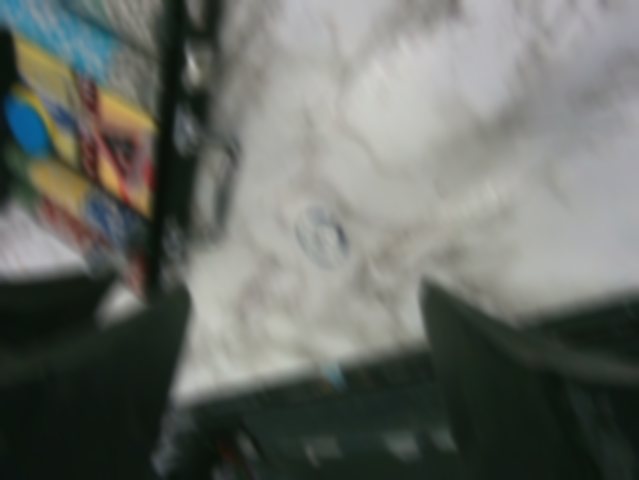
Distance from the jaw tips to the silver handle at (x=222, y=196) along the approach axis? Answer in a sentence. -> The remaining forward travel before the fingers are even with the silver handle at (x=222, y=196) is 155 millimeters.
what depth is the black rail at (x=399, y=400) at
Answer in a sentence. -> The range from the camera to the black rail at (x=399, y=400) is 350 millimeters.
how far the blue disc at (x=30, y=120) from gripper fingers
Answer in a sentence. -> The gap between the jaw tips and the blue disc at (x=30, y=120) is about 348 millimeters.
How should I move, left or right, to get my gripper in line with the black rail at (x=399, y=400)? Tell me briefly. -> The black rail at (x=399, y=400) lies to the gripper's right.
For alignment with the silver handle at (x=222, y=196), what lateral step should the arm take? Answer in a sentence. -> The left-right offset of the silver handle at (x=222, y=196) with respect to the end effector is 75 millimeters to the left.
